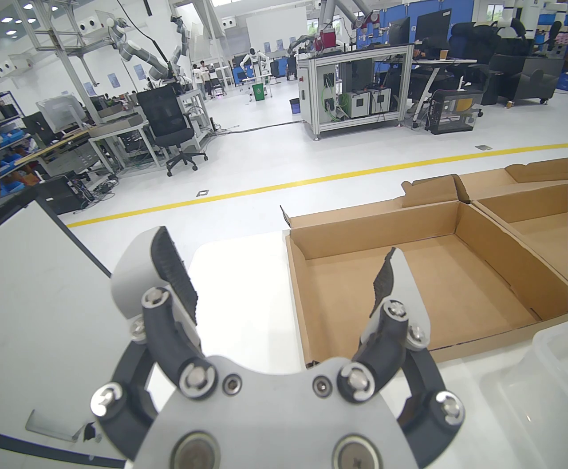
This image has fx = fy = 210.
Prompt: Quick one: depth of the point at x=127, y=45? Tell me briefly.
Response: Its depth is about 2.43 metres.

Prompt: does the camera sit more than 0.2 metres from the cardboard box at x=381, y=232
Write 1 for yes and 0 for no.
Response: 1

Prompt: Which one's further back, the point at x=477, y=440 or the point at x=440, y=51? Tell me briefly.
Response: I think the point at x=440, y=51.

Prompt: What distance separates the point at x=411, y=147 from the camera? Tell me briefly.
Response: I'd say 2.28 metres.

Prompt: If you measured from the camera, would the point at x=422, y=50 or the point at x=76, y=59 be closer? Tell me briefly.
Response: Closer: the point at x=422, y=50

